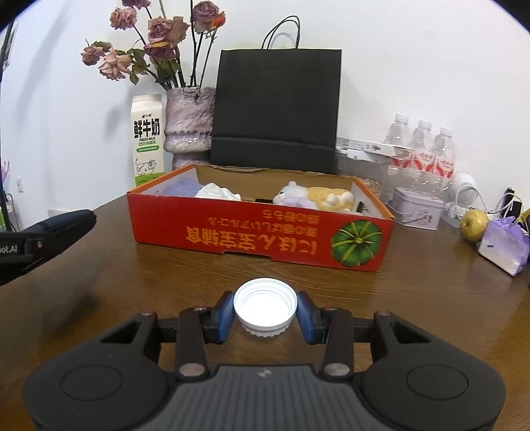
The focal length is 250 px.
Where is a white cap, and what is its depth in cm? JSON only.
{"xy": [264, 307], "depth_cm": 13.2}
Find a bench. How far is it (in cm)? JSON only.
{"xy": [431, 292], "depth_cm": 24.3}
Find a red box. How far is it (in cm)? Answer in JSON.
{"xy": [258, 232], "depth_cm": 27.2}
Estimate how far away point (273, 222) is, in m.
0.264
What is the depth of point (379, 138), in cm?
50.2
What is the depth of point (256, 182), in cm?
47.4
